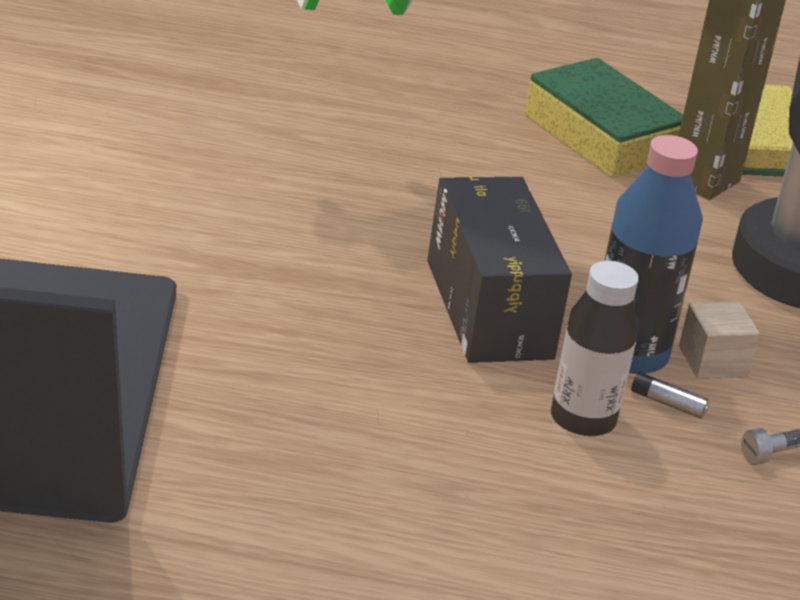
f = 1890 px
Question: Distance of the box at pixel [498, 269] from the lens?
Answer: 1.2 m

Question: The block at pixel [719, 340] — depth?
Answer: 1.3 m

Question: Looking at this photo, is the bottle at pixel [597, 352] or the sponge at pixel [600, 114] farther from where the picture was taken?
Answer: The sponge

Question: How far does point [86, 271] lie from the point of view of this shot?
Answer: 1.3 m

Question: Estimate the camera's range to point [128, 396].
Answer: 1.2 m

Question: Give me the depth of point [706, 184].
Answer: 1.5 m

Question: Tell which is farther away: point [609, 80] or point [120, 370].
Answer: Point [609, 80]

